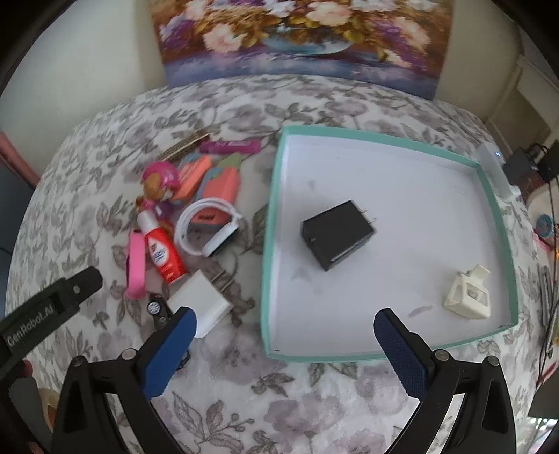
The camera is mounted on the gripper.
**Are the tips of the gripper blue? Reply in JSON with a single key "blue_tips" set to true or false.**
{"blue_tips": true}

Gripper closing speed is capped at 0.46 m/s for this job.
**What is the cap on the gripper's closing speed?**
0.46 m/s

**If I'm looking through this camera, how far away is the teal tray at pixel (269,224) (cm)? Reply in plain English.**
Roughly 17.6 centimeters.

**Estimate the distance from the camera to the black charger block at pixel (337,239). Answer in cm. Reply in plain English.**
It's 16.8 centimeters away.

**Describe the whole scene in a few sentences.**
A table covered with a floral cloth holds a white tray with a teal rim and a pile of small, colourful items beside it. Inside the tray are a black block-like object and a smaller cream-coloured one. Dark gripper parts with blue tips reach in from the lower edge and sides, and a colourful flower picture is at the top.

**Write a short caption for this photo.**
Gripper over a cluttered tabletop

